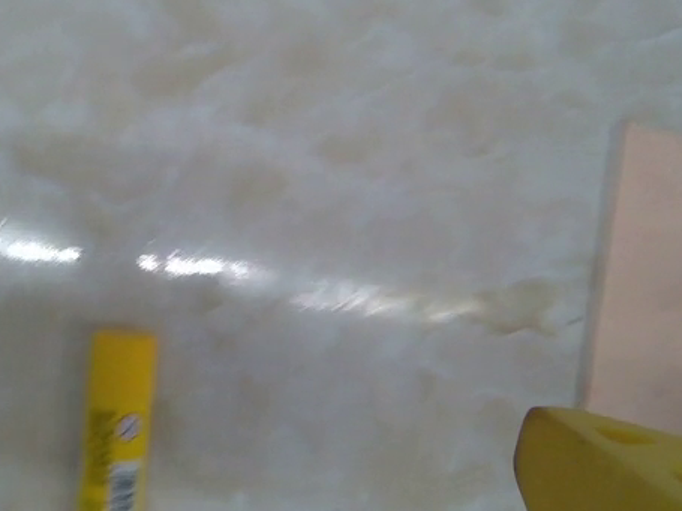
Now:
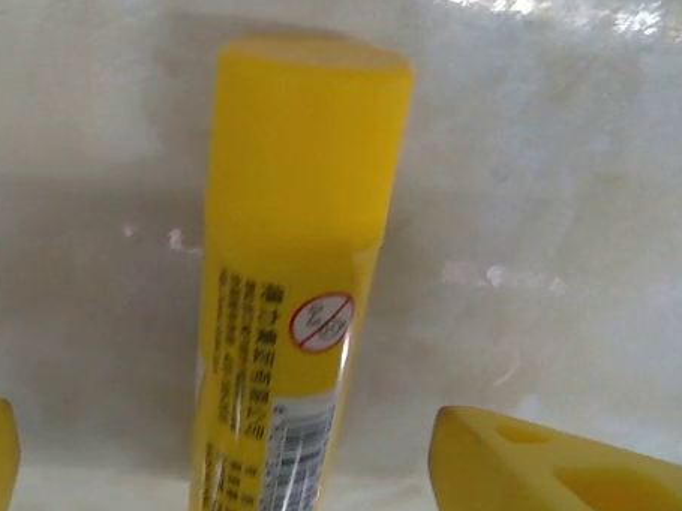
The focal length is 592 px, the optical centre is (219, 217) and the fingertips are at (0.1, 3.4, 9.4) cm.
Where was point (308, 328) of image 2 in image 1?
[123, 428]
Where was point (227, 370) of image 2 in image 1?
[91, 455]
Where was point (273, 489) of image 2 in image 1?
out of view
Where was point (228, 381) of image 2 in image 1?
[92, 460]
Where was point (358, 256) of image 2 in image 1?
[141, 399]
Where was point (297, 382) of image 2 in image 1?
[120, 455]
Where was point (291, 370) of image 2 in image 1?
[117, 449]
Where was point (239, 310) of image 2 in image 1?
[95, 426]
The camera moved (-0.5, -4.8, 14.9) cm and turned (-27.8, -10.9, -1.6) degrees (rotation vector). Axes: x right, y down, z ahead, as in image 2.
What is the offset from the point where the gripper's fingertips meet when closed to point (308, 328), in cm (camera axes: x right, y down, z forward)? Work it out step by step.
Same point in image 1: (123, 428)
Lens distortion: small
Corrected for the turn = (123, 428) rotated by (27.8, 10.9, 1.6) degrees = (239, 129)
Disparity in y = 129 - 328 = -199 px
Pixels from centre = 129 - 217 = -88 px
Depth = (focal length * move down - pixels from centre * move ahead) / disparity = (592 * (-4.8) - (-88) * 14.9) / (-199) = (-2841.6 - (-1311.2)) / (-199) = -1530.4 / (-199) = 7.7 cm
Right of the camera = (x - centre x) * depth / focal length = (308 - 219) * 7.7 / 592 = 1.2 cm
Down from the camera = (y - centre y) * depth / focal length = (328 - 217) * 7.7 / 592 = 1.4 cm
Offset = (right, down, depth) - fingertips = (1.2, 1.4, 7.7) - (0.1, 3.4, 9.4) = (1.1, -2.0, -1.7) cm
Between the fingers? no
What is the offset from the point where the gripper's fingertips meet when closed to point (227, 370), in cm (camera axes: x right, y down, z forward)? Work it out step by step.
Same point in image 1: (91, 455)
Lens distortion: small
Corrected for the turn = (91, 455) rotated by (27.8, 10.9, 1.6) degrees = (210, 152)
Disparity in y = 152 - 370 = -218 px
Pixels from centre = 152 - 217 = -65 px
Depth = (focal length * move down - pixels from centre * move ahead) / disparity = (592 * (-4.8) - (-65) * 14.9) / (-218) = (-2841.6 - (-968.5)) / (-218) = -1873.1 / (-218) = 8.6 cm
Right of the camera = (x - centre x) * depth / focal length = (227 - 219) * 8.6 / 592 = 0.1 cm
Down from the camera = (y - centre y) * depth / focal length = (370 - 217) * 8.6 / 592 = 2.2 cm
Offset = (right, down, depth) - fingertips = (0.1, 2.2, 8.6) - (0.1, 3.4, 9.4) = (0.0, -1.2, -0.8) cm
Between the fingers? maybe
